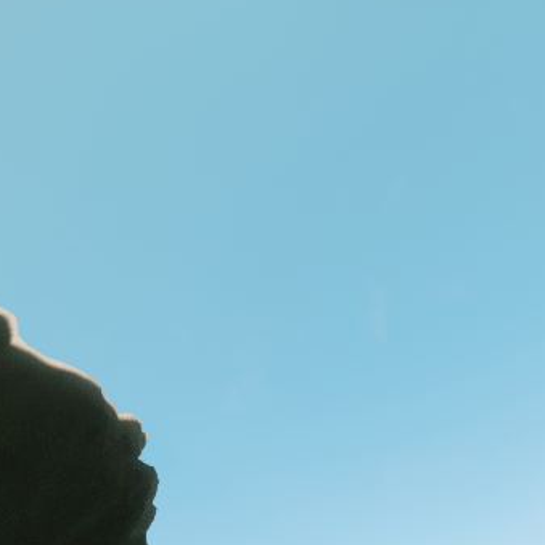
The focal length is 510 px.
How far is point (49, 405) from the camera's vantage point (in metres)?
33.8

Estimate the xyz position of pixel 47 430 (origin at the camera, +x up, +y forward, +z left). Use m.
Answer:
(-9.99, 32.44, 13.43)

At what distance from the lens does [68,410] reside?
34.2 meters

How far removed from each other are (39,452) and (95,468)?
3.55 meters

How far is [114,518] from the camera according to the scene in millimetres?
31274

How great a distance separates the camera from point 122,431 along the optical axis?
1652 inches

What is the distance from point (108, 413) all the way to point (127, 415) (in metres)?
5.22

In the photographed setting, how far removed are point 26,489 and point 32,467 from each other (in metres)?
1.42

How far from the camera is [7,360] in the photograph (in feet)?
110

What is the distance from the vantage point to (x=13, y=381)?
109 feet

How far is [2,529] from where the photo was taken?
27393mm

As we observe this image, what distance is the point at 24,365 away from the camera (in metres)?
34.0

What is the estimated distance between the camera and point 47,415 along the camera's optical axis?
3320 cm

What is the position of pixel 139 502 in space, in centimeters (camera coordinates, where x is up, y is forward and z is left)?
(-1605, 3469, 901)

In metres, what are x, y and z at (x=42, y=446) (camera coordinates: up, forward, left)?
(-10.69, 31.54, 13.42)
